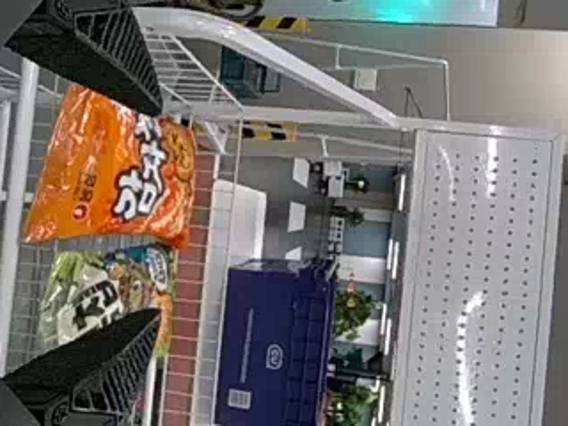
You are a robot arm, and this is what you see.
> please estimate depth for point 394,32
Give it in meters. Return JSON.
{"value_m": 2.10}
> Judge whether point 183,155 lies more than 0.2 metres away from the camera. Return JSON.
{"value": true}
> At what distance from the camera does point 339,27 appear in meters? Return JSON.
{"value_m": 2.17}
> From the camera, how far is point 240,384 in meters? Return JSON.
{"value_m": 1.19}
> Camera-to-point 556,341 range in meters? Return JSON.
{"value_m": 2.53}
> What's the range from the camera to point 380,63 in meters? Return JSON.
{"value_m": 2.10}
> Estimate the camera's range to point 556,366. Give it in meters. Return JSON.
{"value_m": 2.50}
